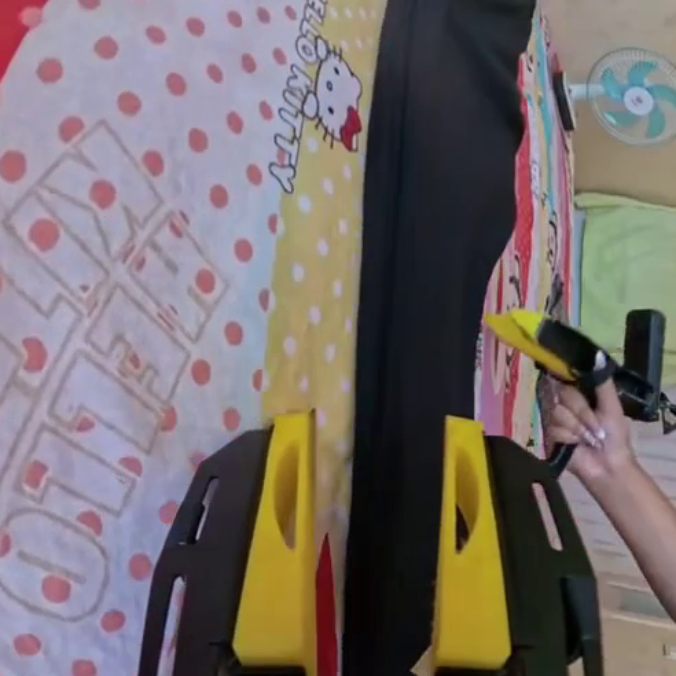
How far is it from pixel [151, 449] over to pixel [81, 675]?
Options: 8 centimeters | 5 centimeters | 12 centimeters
8 centimeters
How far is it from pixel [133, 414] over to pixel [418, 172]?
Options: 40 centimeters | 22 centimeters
22 centimeters
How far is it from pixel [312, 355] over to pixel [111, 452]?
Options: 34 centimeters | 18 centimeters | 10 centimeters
10 centimeters
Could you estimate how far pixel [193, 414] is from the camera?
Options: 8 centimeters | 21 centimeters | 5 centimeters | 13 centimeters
13 centimeters
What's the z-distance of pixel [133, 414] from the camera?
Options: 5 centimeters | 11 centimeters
11 centimeters
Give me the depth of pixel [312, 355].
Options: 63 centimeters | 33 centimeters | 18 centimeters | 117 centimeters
18 centimeters
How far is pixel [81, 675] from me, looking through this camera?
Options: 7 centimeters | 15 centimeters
7 centimeters
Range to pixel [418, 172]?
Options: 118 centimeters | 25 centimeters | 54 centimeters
25 centimeters
